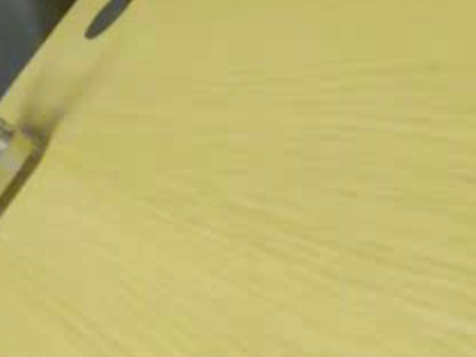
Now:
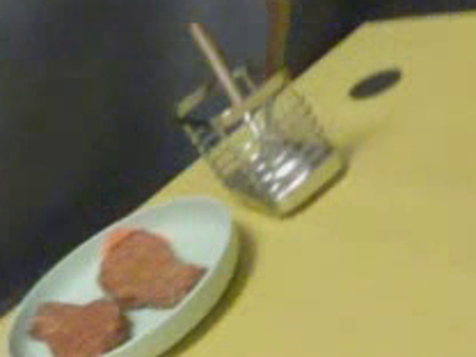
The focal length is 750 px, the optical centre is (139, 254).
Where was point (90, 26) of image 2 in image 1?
out of view
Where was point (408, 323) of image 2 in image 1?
out of view
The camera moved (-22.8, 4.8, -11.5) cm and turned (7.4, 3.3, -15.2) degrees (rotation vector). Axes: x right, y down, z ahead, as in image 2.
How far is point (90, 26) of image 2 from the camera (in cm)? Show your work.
In image 1: out of view, so can't triangulate
Estimated depth ≈ 80.5 cm
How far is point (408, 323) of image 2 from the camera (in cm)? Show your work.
In image 1: out of view, so can't triangulate
Estimated depth ≈ 37.0 cm
